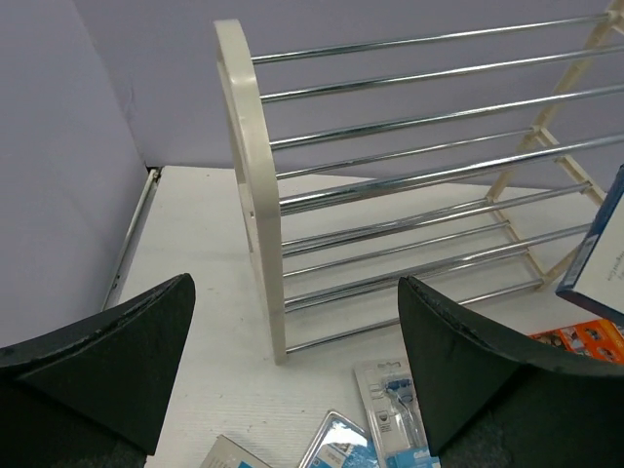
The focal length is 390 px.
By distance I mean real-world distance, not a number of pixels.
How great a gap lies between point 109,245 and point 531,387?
67.9cm

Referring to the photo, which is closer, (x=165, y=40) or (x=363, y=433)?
(x=363, y=433)

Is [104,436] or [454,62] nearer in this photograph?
[104,436]

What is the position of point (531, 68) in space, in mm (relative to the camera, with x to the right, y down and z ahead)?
(321, -246, 549)

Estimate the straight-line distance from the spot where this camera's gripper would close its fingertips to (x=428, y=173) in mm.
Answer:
172

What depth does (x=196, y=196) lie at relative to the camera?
2.332ft

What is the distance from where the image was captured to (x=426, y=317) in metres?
0.11

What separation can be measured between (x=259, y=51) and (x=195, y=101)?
14.9 centimetres

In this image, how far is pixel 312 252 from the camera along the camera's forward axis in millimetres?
642

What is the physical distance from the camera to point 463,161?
0.70m

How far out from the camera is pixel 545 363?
0.07 metres

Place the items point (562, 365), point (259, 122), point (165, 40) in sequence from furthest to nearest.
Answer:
1. point (165, 40)
2. point (259, 122)
3. point (562, 365)

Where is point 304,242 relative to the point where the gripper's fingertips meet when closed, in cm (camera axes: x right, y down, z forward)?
(-0.4, -1.1, 49.9)

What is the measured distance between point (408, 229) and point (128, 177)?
1.660 feet

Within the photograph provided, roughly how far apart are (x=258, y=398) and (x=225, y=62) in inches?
17.01

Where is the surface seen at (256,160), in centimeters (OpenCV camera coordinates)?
(-3.2, -4.7, 23.3)

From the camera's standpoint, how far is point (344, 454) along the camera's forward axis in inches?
18.32

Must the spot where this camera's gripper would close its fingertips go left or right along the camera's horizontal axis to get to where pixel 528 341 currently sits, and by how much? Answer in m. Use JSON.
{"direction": "right", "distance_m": 0.054}

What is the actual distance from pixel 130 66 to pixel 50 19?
0.12 metres

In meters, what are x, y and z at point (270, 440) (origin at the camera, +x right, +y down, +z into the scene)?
(-0.051, 0.260, 0.490)

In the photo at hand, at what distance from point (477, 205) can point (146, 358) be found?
0.70 metres

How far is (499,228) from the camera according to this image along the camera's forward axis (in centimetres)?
69.1

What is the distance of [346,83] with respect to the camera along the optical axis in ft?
1.09

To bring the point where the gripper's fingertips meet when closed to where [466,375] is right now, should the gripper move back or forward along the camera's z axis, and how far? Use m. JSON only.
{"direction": "back", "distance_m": 0.063}

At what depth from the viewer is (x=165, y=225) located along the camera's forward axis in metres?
0.67

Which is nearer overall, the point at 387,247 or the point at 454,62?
the point at 454,62

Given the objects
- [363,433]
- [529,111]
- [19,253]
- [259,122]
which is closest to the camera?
[259,122]
